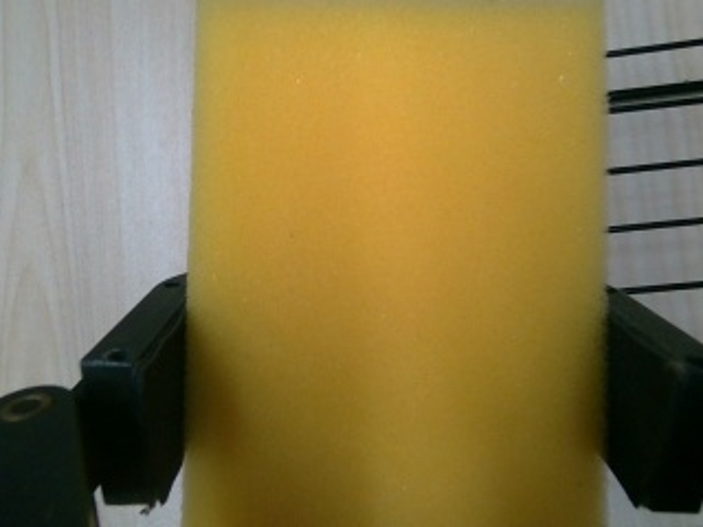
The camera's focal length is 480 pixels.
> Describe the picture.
A black gripper holds a yellow-orange foam block above a light wood-grain surface, with black wires or bars visible on the right.
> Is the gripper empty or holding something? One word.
Holding
> Let me know whether the sponge seen at <396, 251> is farther from the camera than 1 in. (Y/N)
Y
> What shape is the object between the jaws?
A rectangular block
